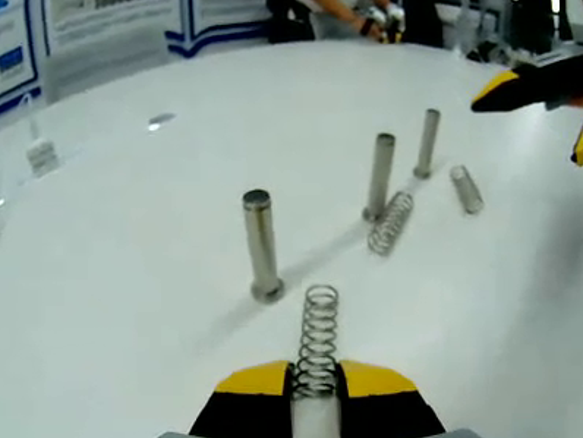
distant one of the point at [331, 57], the spring located at [317, 328]:
the point at [331, 57]
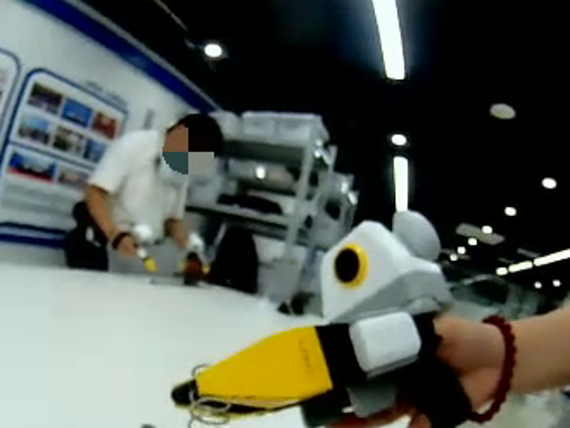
distant one of the point at [125, 276], the point at [399, 195]:
the point at [399, 195]
